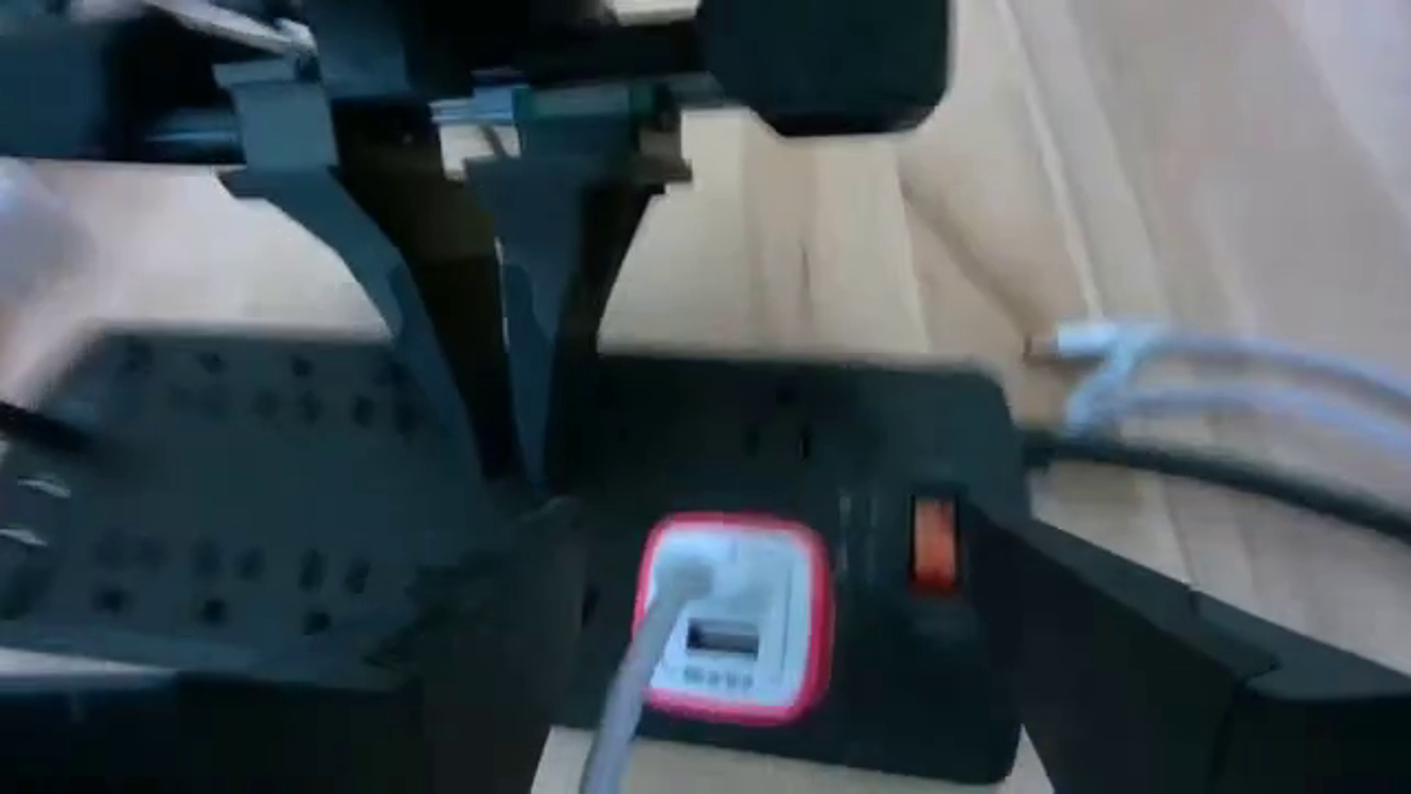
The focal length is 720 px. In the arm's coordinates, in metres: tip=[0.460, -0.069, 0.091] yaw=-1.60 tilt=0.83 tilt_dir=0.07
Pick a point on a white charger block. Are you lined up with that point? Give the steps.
White charger block: at (746, 658)
Spot straight below the gripper: (780, 559)
Error right in the picture ≈ -0.007 m
Error up in the picture ≈ -0.016 m
Picture right, in the arm's axes = (cos(yaw), sin(yaw)) = (cos(-1.60), sin(-1.60)) = (-0.029, -1.000)
Picture up, in the arm's axes = (-sin(yaw), cos(yaw)) = (1.000, -0.029)
Move = error right × picture right + error up × picture up = -0.007 × (-0.029, -1.000) + (-0.016) × (1.000, -0.029) = (-0.016, 0.007) m
New position = tip + move = (0.460, -0.069) + (-0.016, 0.007) = (0.444, -0.062) m
Length of the move = √((-0.016)² + 0.007²) = 0.017 m
Lined up (within 0.02 m)? 0.017 < 0.02, so yes
